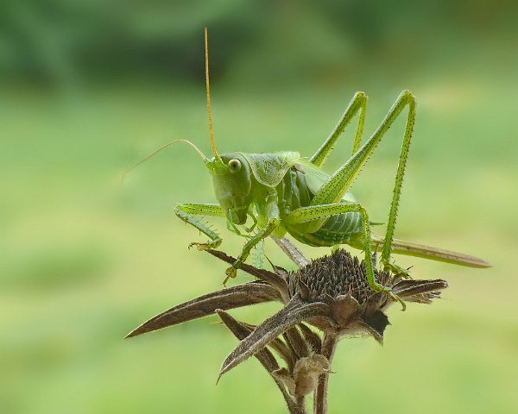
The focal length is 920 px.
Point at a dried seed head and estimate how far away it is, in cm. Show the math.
Position in the image: (334, 279)
Edge pixels: (288, 282), (389, 275)
Size in pixels = √((389 − 288)² + (282 − 275)²) = 101 px
Actual size ≈ 1.4 cm
Distance = focal length × actual size / size in pixels = 920 × 1.4 / 101 = 12.8 cm
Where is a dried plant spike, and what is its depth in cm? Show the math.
Position in the image: (209, 306)
Edge pixels: (126, 335), (273, 287)
Size in pixels = √((273 − 126)² + (335 − 287)²) = 155 px
Actual size ≈ 2.0 cm
Distance = focal length × actual size / size in pixels = 920 × 2.0 / 155 = 11.9 cm
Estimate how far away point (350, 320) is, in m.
0.118
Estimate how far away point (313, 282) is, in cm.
12.3
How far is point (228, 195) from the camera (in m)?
0.144
